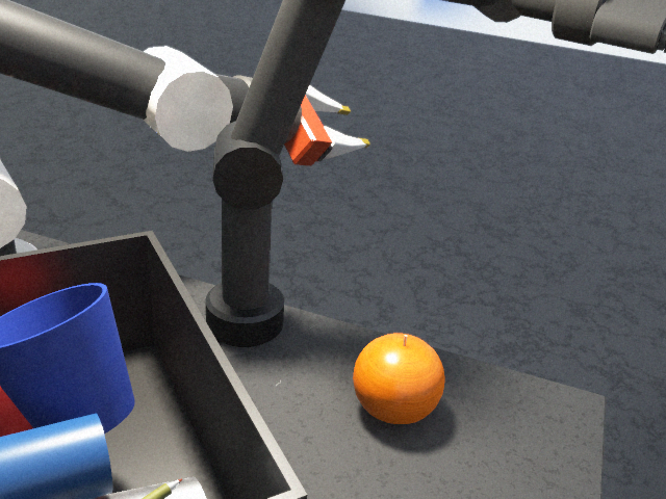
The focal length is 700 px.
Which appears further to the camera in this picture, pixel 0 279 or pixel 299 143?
pixel 299 143

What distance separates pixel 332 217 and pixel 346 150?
1488 mm

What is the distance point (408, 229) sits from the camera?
228.0cm

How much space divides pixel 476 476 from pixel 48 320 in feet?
1.12

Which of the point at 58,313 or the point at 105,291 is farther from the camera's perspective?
the point at 58,313

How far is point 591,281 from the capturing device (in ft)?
6.87

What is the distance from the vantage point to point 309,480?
1.738 feet

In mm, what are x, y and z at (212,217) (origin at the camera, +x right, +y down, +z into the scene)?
(-385, -102, 2242)

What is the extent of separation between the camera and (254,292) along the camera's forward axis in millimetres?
643

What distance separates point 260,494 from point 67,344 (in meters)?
0.15

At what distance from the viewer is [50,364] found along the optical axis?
0.42 m

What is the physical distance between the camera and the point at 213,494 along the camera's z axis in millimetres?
509

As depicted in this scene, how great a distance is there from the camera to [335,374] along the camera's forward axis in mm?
635

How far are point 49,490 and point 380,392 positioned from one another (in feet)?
0.84

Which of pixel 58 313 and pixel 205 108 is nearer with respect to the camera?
pixel 58 313

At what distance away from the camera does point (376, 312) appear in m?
1.87

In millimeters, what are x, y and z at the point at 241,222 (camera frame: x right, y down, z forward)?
(-78, -23, 602)
